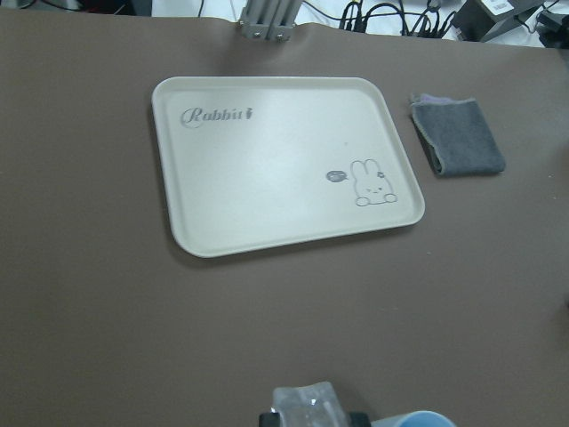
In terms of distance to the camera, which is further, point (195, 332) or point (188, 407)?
point (195, 332)

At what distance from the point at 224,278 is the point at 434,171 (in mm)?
327

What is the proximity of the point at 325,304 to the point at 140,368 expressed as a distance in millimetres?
188

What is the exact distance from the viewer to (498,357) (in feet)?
1.54

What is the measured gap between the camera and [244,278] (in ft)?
1.36

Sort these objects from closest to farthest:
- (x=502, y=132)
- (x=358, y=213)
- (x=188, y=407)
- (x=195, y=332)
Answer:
(x=188, y=407) → (x=195, y=332) → (x=358, y=213) → (x=502, y=132)

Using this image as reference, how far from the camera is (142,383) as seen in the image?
0.35 metres

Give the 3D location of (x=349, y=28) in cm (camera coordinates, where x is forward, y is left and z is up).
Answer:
(73.6, -11.6, 33.5)

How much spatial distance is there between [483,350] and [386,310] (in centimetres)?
12.6

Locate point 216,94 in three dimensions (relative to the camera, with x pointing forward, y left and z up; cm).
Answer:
(49.7, 8.2, 14.5)

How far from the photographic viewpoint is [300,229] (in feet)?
1.50

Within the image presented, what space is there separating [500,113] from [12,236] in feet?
2.24

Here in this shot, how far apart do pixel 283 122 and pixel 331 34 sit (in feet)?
0.64

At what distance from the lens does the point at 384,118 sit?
22.31 inches

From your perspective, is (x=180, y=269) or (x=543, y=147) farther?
(x=543, y=147)

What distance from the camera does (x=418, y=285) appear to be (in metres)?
0.48

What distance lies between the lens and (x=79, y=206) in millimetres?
393

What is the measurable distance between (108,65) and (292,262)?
0.996 ft

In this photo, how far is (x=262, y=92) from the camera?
520 mm

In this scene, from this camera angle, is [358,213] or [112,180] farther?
[358,213]

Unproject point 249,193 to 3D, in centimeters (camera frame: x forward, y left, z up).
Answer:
(45.6, 3.9, 2.5)

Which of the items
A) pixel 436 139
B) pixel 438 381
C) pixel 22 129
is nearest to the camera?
pixel 22 129

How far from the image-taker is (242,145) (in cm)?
47.9
